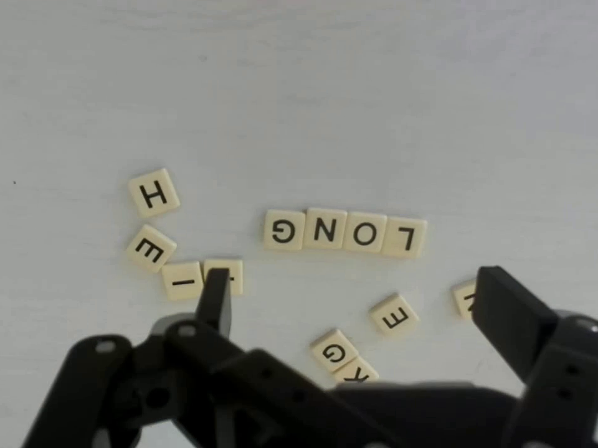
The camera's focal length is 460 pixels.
| the point at x=526, y=363 z-depth | 13.5 cm |
| closer: the point at x=58, y=45 or the point at x=343, y=244 | The point at x=58, y=45 |
| the point at x=389, y=36 range from camera | 18.9 cm |
| the point at x=457, y=204 distance from viewpoint | 21.8 cm |
| estimated depth of the point at x=22, y=264 | 21.4 cm |
| viewer distance to the point at x=43, y=256 | 21.3 cm |
| the point at x=389, y=36 to the point at x=343, y=244 dist | 9.3 cm |
